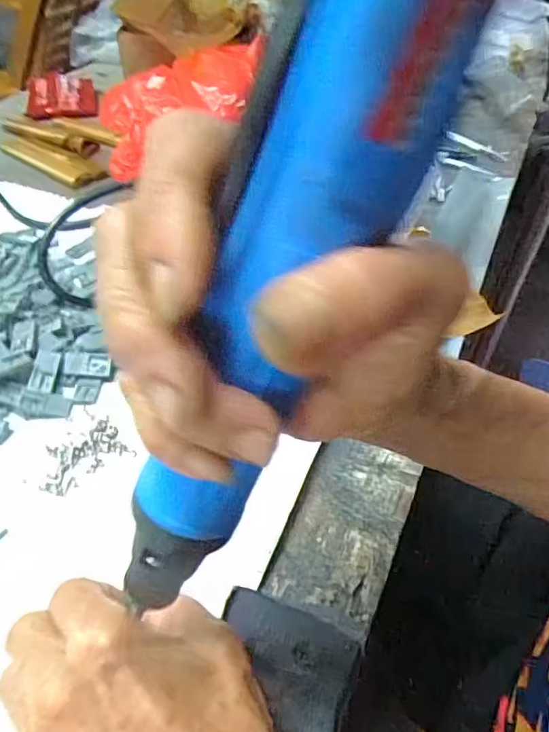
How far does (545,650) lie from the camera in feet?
0.894

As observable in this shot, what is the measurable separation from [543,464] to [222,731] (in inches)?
5.91

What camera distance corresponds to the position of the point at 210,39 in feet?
2.263

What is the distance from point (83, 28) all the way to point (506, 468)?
0.950 m

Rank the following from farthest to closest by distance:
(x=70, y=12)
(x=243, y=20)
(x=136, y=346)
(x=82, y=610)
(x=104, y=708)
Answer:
1. (x=70, y=12)
2. (x=243, y=20)
3. (x=82, y=610)
4. (x=104, y=708)
5. (x=136, y=346)

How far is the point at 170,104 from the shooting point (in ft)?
1.813

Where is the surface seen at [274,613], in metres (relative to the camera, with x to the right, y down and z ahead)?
(0.000, 0.104, 0.228)

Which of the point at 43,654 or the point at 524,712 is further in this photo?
the point at 524,712

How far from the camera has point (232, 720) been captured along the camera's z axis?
0.529ft

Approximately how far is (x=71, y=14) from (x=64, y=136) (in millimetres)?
1029

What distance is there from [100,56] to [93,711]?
938mm

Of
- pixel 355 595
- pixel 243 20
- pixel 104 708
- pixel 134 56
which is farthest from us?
pixel 134 56

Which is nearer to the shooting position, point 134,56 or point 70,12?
point 134,56

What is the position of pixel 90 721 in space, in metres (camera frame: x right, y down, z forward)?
(-0.053, 0.102, 0.155)

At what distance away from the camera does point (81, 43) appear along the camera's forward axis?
2.839 feet

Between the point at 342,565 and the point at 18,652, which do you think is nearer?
the point at 18,652

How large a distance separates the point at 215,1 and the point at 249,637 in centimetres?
86.2

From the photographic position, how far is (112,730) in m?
0.154

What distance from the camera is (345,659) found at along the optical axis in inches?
8.57

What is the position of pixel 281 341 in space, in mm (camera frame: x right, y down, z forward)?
(1, -4, 94)

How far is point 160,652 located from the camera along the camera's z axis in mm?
168

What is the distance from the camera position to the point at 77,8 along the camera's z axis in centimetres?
134.8

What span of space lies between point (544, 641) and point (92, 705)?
0.756 ft
